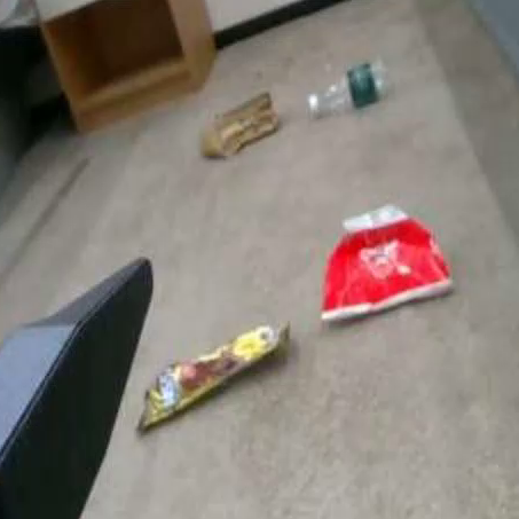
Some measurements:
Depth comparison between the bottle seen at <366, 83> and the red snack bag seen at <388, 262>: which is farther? bottle
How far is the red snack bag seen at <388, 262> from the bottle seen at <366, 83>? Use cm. 53.9
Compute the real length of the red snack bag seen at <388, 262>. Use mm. 145
